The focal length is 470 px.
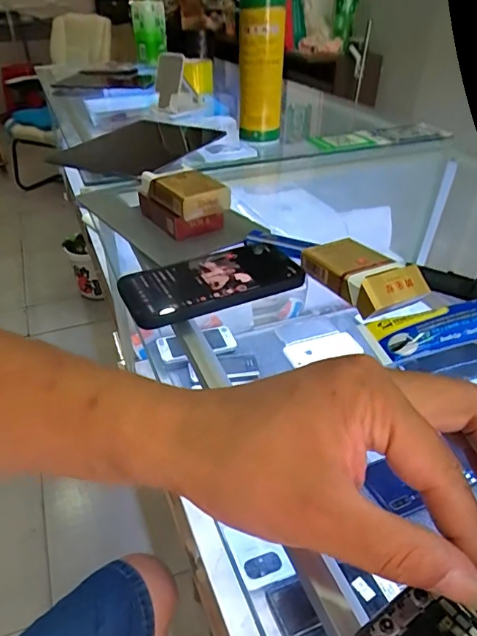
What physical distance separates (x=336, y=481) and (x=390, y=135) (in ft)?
2.457

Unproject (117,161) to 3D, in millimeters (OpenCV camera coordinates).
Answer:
(-220, -281, 867)

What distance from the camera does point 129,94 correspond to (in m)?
1.376

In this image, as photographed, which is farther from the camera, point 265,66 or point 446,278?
point 265,66

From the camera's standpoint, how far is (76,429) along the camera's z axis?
21.0cm

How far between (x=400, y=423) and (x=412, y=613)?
8.4 centimetres

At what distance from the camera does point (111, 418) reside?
202 millimetres

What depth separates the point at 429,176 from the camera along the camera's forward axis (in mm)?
812

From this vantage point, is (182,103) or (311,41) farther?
(311,41)

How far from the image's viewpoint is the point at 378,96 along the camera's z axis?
217.4 centimetres

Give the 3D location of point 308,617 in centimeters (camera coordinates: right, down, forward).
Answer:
(6.5, 28.2, 41.8)

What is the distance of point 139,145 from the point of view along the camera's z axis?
0.861 meters

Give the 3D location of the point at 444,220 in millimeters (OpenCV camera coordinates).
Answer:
(761, -354, 1790)

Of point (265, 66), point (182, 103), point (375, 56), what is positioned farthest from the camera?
point (375, 56)

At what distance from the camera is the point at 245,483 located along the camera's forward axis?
0.563ft

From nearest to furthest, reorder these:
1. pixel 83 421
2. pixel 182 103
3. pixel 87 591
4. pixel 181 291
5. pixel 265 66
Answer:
pixel 83 421 → pixel 181 291 → pixel 87 591 → pixel 265 66 → pixel 182 103

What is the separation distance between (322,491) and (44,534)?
49.23 inches

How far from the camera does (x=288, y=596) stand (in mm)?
437

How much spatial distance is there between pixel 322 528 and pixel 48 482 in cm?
127.4

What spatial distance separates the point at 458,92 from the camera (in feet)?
6.661

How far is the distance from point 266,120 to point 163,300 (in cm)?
49.5

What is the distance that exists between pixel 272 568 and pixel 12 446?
1.081 ft

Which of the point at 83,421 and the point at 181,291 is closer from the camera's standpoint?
the point at 83,421
